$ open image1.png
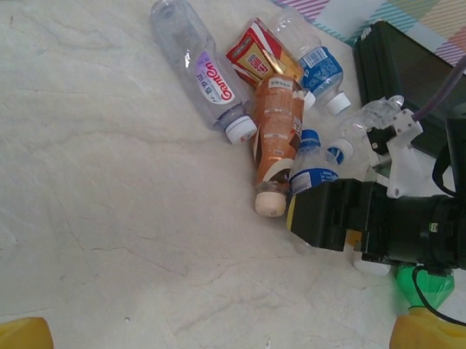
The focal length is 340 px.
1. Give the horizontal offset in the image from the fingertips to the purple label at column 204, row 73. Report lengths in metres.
Left 0.014 meters
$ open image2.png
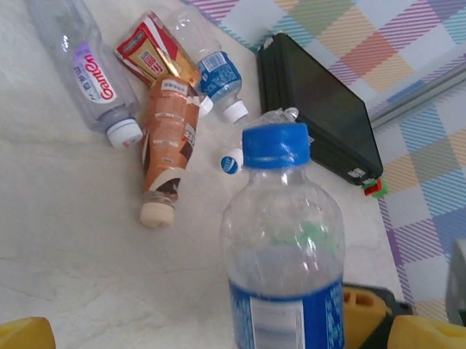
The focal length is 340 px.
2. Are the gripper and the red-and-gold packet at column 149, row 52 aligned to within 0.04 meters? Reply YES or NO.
NO
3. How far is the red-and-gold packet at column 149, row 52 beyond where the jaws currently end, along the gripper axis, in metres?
0.349 meters
